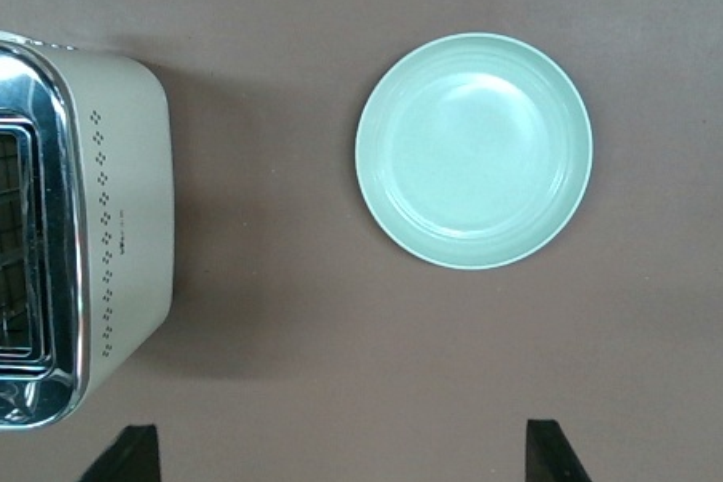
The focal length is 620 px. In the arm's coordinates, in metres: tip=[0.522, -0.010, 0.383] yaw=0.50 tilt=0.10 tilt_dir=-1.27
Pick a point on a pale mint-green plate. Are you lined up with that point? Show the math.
Pale mint-green plate: at (474, 146)
Spot straight below the gripper: (382, 195)
Gap right in the image: about 0.080 m
Gap up in the image: about 0.040 m
Image right, in the arm's axes = (cos(yaw), sin(yaw)) = (cos(0.50), sin(0.50)) = (0.878, 0.479)
Image up, in the arm's axes = (-sin(yaw), cos(yaw)) = (-0.479, 0.878)
Move = gap right * image right + gap up * image up = 0.080 * (0.878, 0.479) + 0.040 * (-0.479, 0.878) = (0.051, 0.073) m
New position = tip + move = (0.522, -0.010) + (0.051, 0.073) = (0.573, 0.063) m
Length of the move = sqrt(0.051^2 + 0.073^2) = 0.089 m
Lined up (within 0.02 m)? 0.089 >= 0.02, so no
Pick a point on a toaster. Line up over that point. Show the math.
Toaster: at (48, 135)
Spot straight below the gripper: (382, 195)
Gap right in the image: about -0.190 m
Gap up in the image: about 0.066 m
Image right, in the arm's axes = (cos(yaw), sin(yaw)) = (cos(0.50), sin(0.50)) = (0.878, 0.479)
Image up, in the arm's axes = (-sin(yaw), cos(yaw)) = (-0.479, 0.878)
Move = gap right * image right + gap up * image up = -0.190 * (0.878, 0.479) + 0.066 * (-0.479, 0.878) = (-0.198, -0.033) m
New position = tip + move = (0.522, -0.010) + (-0.198, -0.033) = (0.324, -0.043) m
Length of the move = sqrt((-0.198)^2 + (-0.033)^2) = 0.201 m
Lined up before moving (within 0.02 m)? 0.201 >= 0.02, so no
